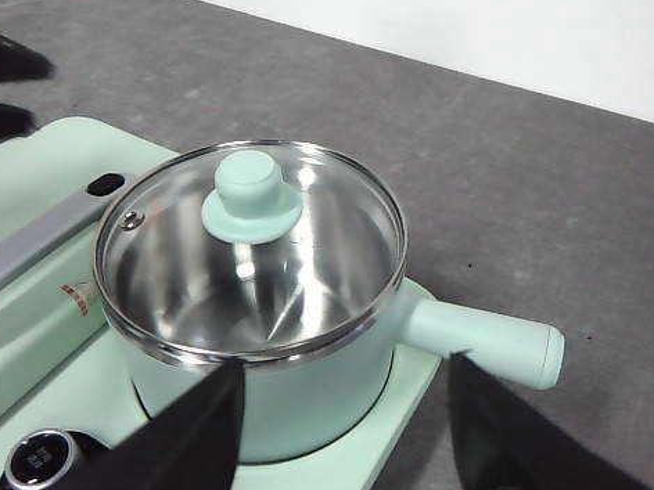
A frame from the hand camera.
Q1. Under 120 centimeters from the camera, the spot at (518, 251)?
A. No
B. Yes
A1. B. Yes

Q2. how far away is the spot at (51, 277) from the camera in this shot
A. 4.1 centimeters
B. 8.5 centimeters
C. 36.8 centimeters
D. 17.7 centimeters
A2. C. 36.8 centimeters

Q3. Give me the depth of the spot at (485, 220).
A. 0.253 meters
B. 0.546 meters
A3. B. 0.546 meters

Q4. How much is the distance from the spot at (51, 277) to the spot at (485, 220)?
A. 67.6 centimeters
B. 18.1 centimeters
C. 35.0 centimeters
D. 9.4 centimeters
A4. C. 35.0 centimeters

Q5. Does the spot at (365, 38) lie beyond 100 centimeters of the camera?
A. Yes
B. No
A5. B. No

